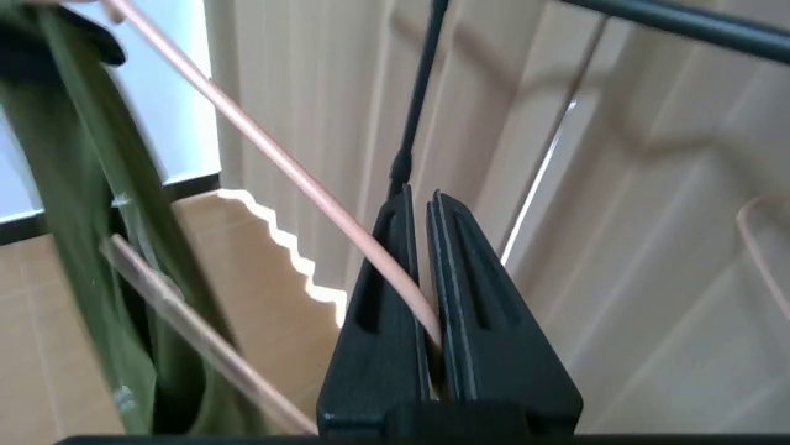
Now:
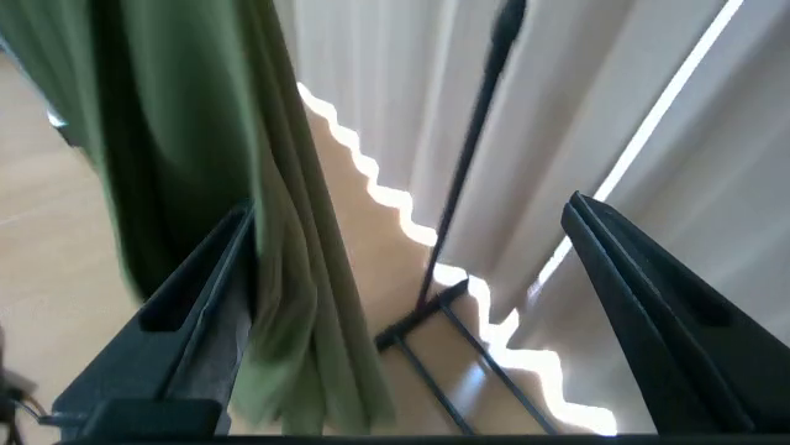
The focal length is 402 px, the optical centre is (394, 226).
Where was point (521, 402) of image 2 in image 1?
out of view
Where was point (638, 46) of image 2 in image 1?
[503, 183]
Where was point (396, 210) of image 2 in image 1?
[332, 305]
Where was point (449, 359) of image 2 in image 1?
out of view
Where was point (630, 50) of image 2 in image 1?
[498, 185]
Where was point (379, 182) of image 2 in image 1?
[316, 282]
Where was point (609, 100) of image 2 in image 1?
[490, 220]
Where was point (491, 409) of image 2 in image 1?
out of view
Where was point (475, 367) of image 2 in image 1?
out of view
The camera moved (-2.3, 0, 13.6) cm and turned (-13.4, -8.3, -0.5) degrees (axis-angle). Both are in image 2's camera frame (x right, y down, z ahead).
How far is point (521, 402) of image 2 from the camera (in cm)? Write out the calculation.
Same point in image 1: out of view, so can't triangulate
Depth by eye: about 100.5 cm
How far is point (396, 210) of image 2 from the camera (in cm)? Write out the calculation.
Same point in image 1: (332, 305)
Lens distortion: small
Corrected for the turn = (332, 305) rotated by (13.4, 8.3, 0.5) degrees = (391, 209)
Shift in x = 391 - 396 = -5 px, too small to triangulate
Depth by eye: about 138.2 cm
